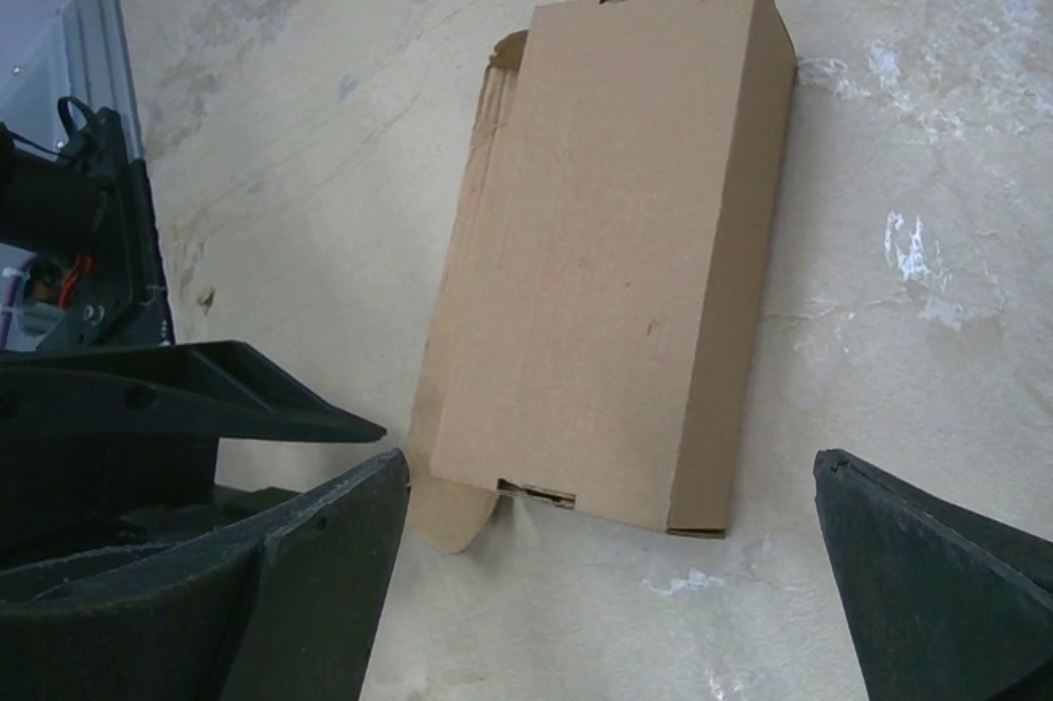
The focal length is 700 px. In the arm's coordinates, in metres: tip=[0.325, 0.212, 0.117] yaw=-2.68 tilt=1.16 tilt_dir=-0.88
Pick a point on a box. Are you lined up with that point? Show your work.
Box: pixel (605, 273)
Where the gripper would land if lowered vertically: (756, 529)
Gap right in the image ≈ -0.027 m
Gap up in the image ≈ 0.077 m
Image right, in the arm's axes = (cos(yaw), sin(yaw)) = (cos(-2.68), sin(-2.68)) = (-0.895, -0.445)
Image up, in the arm's axes = (-sin(yaw), cos(yaw)) = (0.445, -0.895)
Move = gap right · image right + gap up · image up = -0.027 · (-0.895, -0.445) + 0.077 · (0.445, -0.895) = (0.058, -0.057) m
New position = tip + move = (0.325, 0.212) + (0.058, -0.057) = (0.383, 0.155) m
Length of the move = √(0.058² + (-0.057)²) = 0.081 m
Lined up (within 0.02 m)? 0.081 ≥ 0.02, so no
